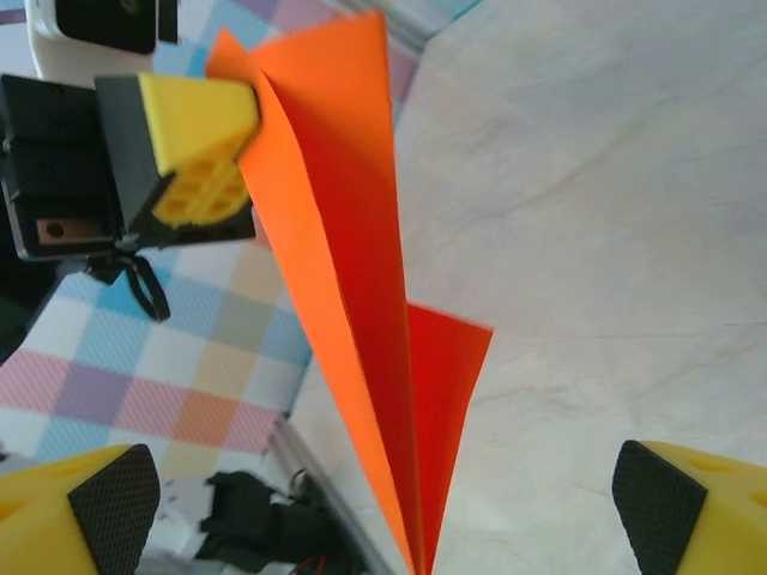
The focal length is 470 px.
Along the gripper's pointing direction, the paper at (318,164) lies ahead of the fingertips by 7.9 centimeters.
